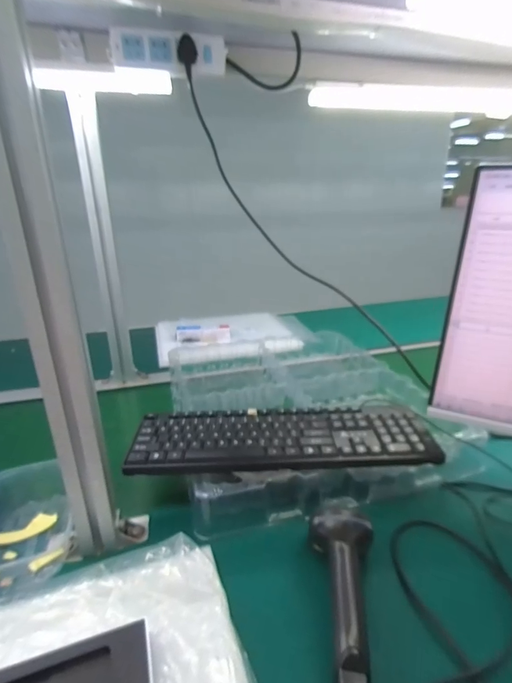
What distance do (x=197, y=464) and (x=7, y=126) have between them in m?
0.397

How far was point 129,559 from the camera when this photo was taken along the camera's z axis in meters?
0.419

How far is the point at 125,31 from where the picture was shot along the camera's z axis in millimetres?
577

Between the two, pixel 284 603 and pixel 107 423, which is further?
pixel 107 423

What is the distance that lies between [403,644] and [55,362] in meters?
0.418

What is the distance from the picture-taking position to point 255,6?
0.497 meters

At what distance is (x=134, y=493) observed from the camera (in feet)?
2.860

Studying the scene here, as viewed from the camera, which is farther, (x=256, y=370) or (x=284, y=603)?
(x=256, y=370)

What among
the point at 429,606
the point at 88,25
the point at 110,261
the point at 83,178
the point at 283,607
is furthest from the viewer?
the point at 110,261

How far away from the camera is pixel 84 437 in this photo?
383mm

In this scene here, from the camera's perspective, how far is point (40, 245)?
0.314 m

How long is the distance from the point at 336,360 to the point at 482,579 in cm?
59.6

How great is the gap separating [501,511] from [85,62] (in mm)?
926

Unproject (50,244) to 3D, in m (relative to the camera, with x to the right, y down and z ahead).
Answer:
(-0.177, -0.083, 0.320)

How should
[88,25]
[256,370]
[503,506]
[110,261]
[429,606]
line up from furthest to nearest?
[256,370] > [110,261] > [88,25] > [503,506] > [429,606]

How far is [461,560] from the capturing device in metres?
0.411

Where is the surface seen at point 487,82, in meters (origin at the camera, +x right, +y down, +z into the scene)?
(0.501, -0.561, 0.802)

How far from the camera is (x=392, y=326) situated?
1011 mm

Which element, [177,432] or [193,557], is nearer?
[193,557]

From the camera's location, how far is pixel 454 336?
46.7cm

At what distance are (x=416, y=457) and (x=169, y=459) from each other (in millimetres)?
318

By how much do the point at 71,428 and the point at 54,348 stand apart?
8.6 cm

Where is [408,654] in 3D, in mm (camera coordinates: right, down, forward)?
(137, 281, 333)
